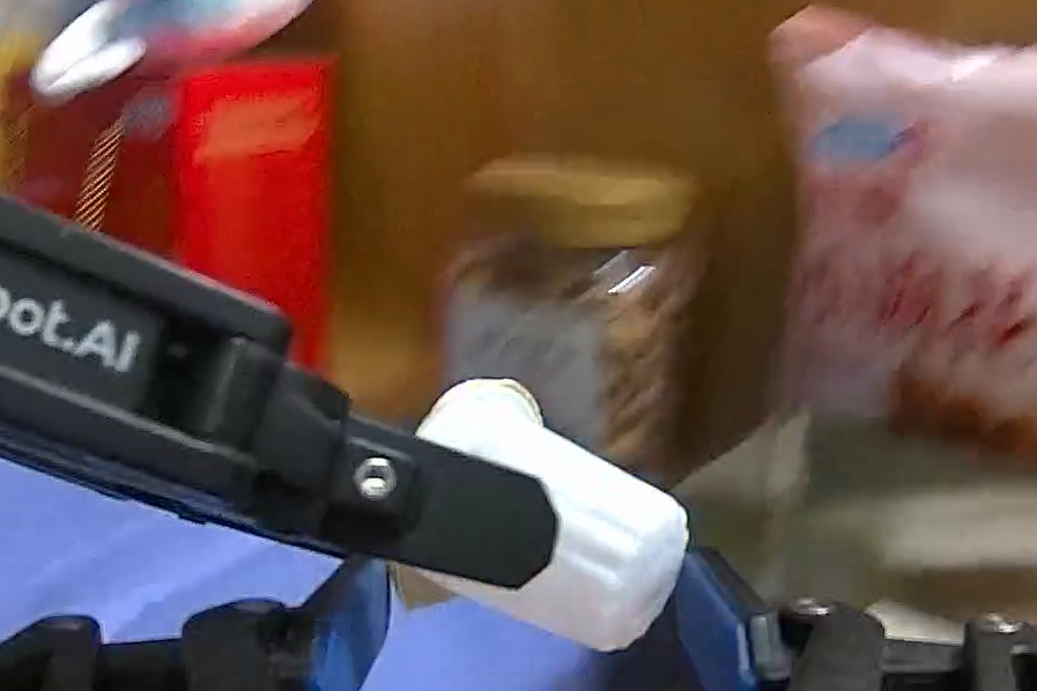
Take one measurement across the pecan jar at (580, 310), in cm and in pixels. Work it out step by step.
Actual span ≈ 9.7 cm
Opposite edges: (448, 291), (685, 326)
Span in pixels = √((685 − 448)² + (326 − 291)²) = 240 px
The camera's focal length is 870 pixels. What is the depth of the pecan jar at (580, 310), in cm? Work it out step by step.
Depth = focal length × actual span / span in pixels = 870 × 9.7 / 240 = 35.2 cm
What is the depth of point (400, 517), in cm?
11.1
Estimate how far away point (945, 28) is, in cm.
30.3
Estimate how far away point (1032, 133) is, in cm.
25.1
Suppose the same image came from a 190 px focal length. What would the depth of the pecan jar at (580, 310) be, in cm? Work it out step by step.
Depth = focal length × actual span / span in pixels = 190 × 9.7 / 240 = 7.7 cm
